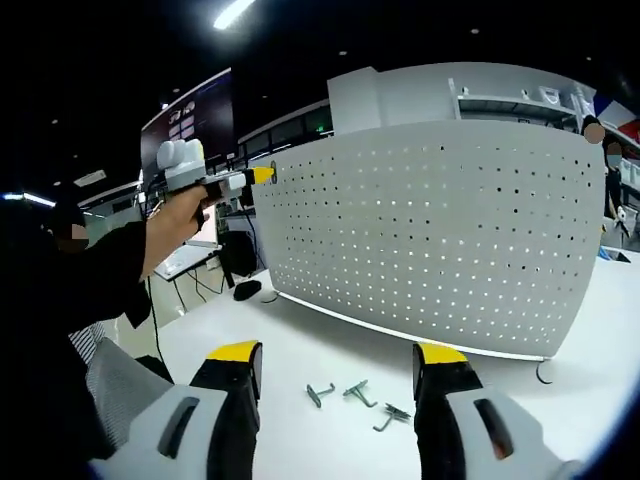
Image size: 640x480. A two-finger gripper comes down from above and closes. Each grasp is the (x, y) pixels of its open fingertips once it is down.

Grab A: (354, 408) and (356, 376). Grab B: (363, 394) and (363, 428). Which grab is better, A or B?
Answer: A

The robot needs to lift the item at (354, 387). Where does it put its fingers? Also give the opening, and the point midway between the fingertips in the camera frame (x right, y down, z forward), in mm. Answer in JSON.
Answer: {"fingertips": [[356, 403], [357, 382]], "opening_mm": 41, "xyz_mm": [38, 224, 264]}

